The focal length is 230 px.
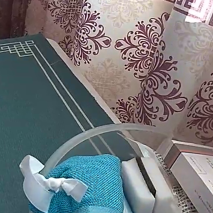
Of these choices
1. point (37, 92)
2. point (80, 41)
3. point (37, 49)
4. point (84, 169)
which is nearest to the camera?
point (84, 169)

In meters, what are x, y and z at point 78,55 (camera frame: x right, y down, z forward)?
(-0.051, -0.092, 0.411)

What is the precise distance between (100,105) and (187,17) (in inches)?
6.93

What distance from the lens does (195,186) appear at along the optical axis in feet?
0.513

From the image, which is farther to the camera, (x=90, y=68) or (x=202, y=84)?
(x=90, y=68)

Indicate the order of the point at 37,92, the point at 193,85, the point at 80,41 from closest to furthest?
the point at 193,85
the point at 37,92
the point at 80,41

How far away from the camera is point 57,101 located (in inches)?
12.63

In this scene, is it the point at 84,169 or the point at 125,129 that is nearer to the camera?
the point at 84,169

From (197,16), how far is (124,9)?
178 mm

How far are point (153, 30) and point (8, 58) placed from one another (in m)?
0.256

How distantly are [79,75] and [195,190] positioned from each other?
0.291 m

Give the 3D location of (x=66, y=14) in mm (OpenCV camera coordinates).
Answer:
(-114, -260, 603)

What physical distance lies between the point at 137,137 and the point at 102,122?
0.200ft

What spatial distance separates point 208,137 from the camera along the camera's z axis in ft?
0.980

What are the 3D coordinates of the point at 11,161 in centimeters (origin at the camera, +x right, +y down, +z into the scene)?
(-10.1, 5.2, 22.5)

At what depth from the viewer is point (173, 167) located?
0.183m

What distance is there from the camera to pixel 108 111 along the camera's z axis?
33.4 centimetres

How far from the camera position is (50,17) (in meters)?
0.608

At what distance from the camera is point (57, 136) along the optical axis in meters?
0.268

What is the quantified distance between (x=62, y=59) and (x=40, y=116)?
0.579ft

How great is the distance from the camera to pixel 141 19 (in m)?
0.364

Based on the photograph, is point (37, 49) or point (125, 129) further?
point (37, 49)

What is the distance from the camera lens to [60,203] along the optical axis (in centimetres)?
12.7
